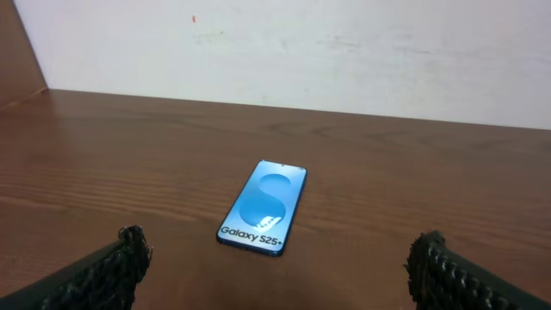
Query: I'd like to know the width of the phone. [centimetres]
Result: It's about 7 centimetres across.
Query: Tell me how far into the scene the phone sits, measured from the camera. [centimetres]
Result: 31 centimetres.
